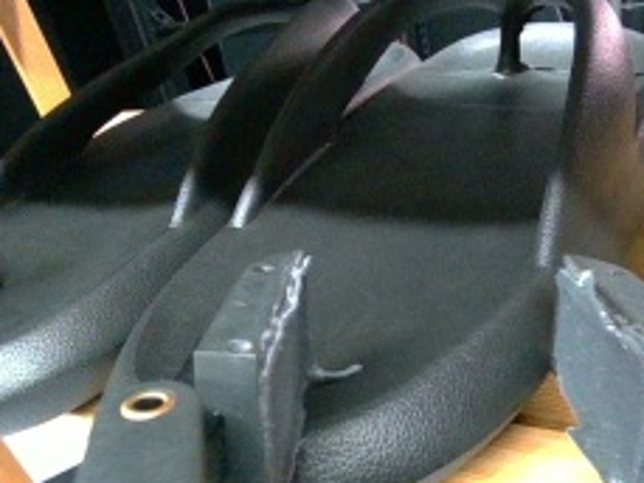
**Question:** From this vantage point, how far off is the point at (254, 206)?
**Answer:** 170 millimetres

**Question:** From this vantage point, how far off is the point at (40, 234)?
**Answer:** 189 millimetres

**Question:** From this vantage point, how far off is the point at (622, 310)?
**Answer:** 75 millimetres

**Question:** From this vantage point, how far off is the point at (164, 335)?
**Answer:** 115 millimetres

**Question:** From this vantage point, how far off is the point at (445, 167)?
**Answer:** 173 millimetres

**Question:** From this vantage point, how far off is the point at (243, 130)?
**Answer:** 181 millimetres

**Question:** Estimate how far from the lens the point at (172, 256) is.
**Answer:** 153 millimetres

